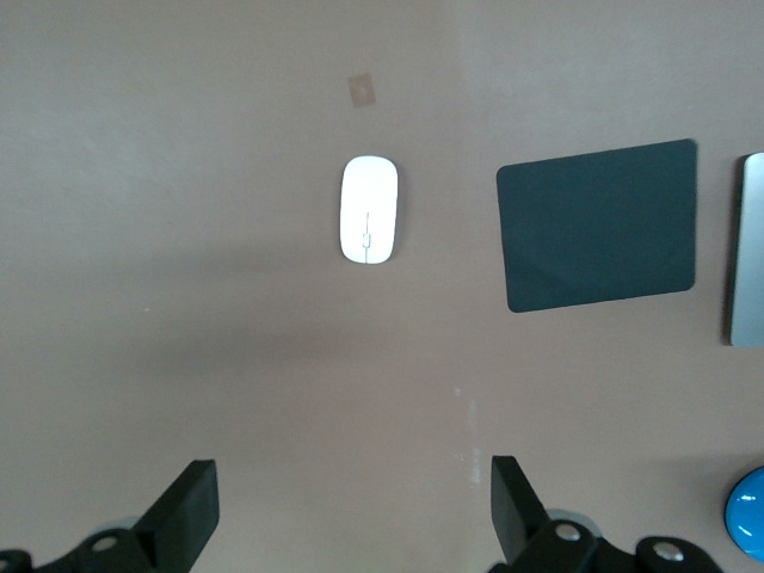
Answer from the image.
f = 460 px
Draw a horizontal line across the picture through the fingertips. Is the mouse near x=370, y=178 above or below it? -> above
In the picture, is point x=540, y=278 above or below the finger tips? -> above
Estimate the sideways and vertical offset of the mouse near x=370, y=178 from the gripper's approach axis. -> left by 0.6 cm, up by 15.1 cm
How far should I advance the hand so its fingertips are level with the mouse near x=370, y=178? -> approximately 33.1 cm
